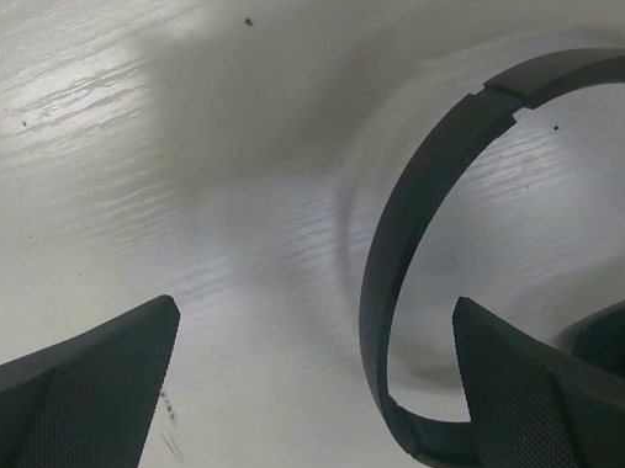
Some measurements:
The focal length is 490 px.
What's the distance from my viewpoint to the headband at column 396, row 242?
It's roughly 13.9 centimeters from the lens.
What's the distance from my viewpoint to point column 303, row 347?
It's roughly 20.8 centimeters from the lens.
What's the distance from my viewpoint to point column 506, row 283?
It's roughly 20.3 centimeters from the lens.
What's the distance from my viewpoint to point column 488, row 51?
It's roughly 15.9 centimeters from the lens.
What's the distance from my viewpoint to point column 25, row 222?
It's roughly 17.1 centimeters from the lens.
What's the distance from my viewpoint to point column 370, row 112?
It's roughly 16.5 centimeters from the lens.
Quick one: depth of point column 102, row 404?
I'd estimate 10.2 centimeters.
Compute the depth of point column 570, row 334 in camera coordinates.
About 22.0 centimeters.
